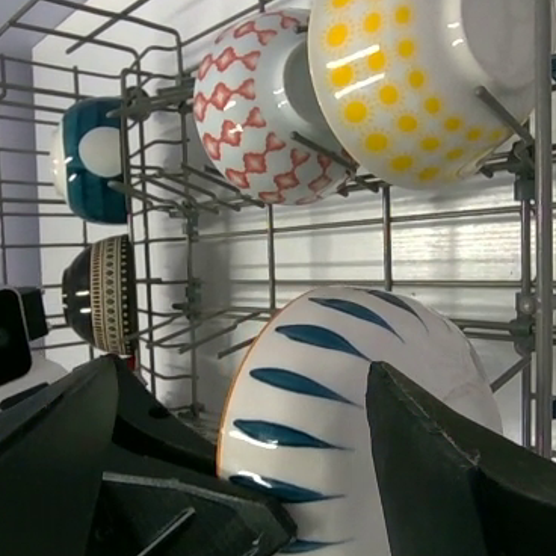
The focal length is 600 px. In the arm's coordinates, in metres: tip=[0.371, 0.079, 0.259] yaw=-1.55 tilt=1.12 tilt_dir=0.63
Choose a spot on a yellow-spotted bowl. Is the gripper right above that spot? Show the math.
Yellow-spotted bowl: at (420, 20)
Going straight down, the gripper lands at: (331, 359)
Gap right in the image ≈ -0.021 m (measured parallel to the ground, though from here the point appears right of the landing spot)
Gap up in the image ≈ 0.121 m
Image right, in the arm's axes = (cos(yaw), sin(yaw)) = (cos(-1.55), sin(-1.55)) = (0.021, -1.000)
Image up, in the arm's axes = (-sin(yaw), cos(yaw)) = (1.000, 0.021)
Move = gap right × image right + gap up × image up = -0.021 × (0.021, -1.000) + 0.121 × (1.000, 0.021) = (0.121, 0.024) m
New position = tip + move = (0.371, 0.079) + (0.121, 0.024) = (0.492, 0.103) m
Distance to move = √(0.121² + 0.024²) = 0.123 m
Lined up (within 0.02 m)? 0.123 ≥ 0.02, so no
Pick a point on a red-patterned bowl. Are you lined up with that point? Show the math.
Red-patterned bowl: at (256, 100)
Going straight down, the gripper lands at: (331, 359)
Gap right in the image ≈ -0.127 m
Gap up in the image ≈ 0.115 m
Image right, in the arm's axes = (cos(yaw), sin(yaw)) = (cos(-1.55), sin(-1.55)) = (0.021, -1.000)
Image up, in the arm's axes = (-sin(yaw), cos(yaw)) = (1.000, 0.021)
Move = gap right × image right + gap up × image up = -0.127 × (0.021, -1.000) + 0.115 × (1.000, 0.021) = (0.112, 0.129) m
New position = tip + move = (0.371, 0.079) + (0.112, 0.129) = (0.483, 0.208) m
Distance to move = √(0.112² + 0.129²) = 0.171 m
Lined up (within 0.02 m)? 0.171 ≥ 0.02, so no
